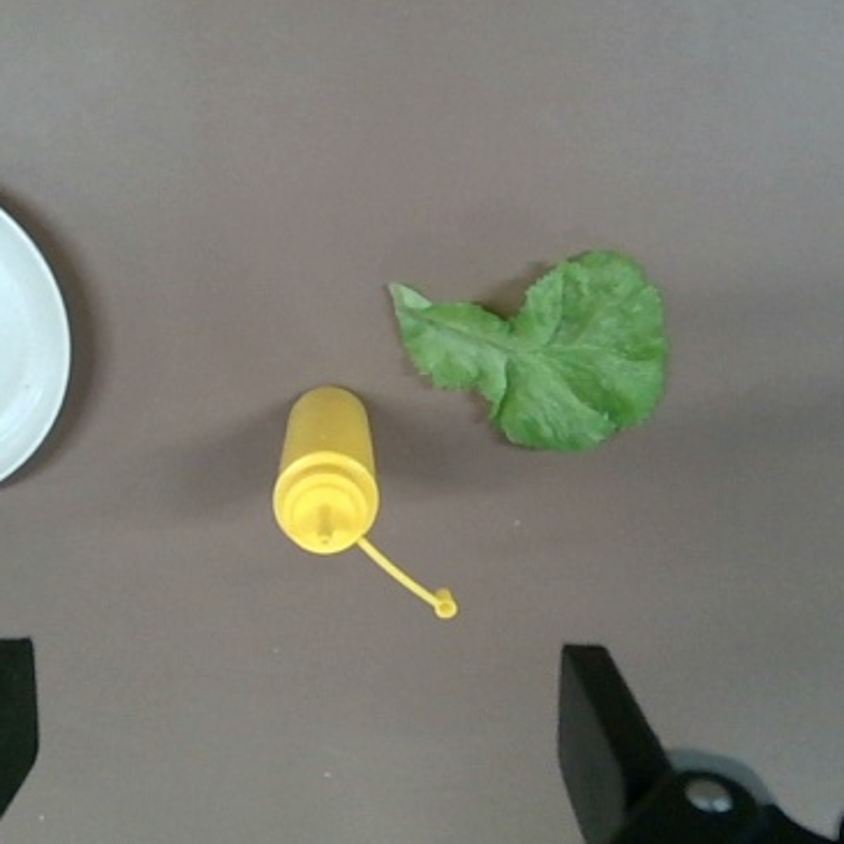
Prompt: On which side of the gripper does the leaf seen at 572,371 appear in the picture, right or left?
Response: Right

Prompt: Compared with the yellow squeeze bottle seen at 324,498, is the leaf seen at 572,371 on the right or the left in the picture?
Response: Right

Prompt: Vertically in the frame, which direction is the yellow squeeze bottle seen at 324,498 from the leaf seen at 572,371: down or up?
Response: Down

